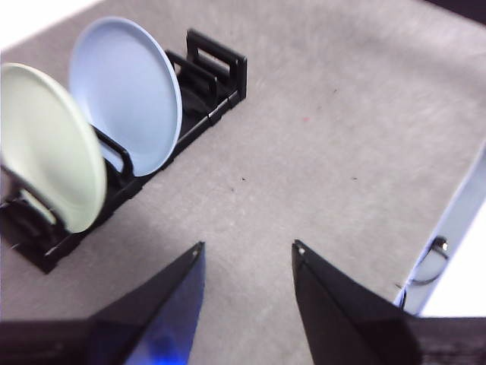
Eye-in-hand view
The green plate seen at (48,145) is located 38.7cm from the end effector's fingertips.
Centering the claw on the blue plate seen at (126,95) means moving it 16.6cm to the left and 1.8cm up.
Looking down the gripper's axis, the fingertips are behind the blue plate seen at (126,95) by 36.8cm.
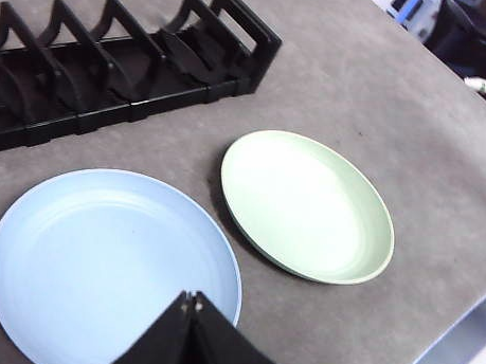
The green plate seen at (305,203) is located 42.3cm from the end effector's fingertips.
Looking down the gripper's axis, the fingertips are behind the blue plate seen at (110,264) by 24.3cm.
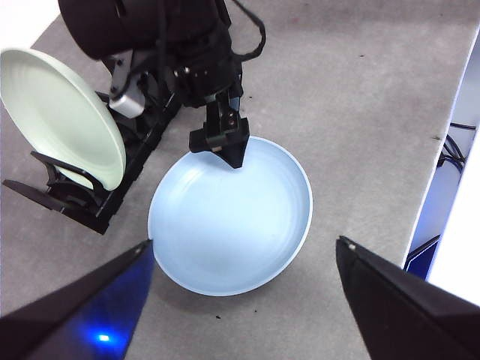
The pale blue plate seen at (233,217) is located 28.1cm from the end effector's fingertips.
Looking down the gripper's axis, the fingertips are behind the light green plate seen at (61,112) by 33.0cm.
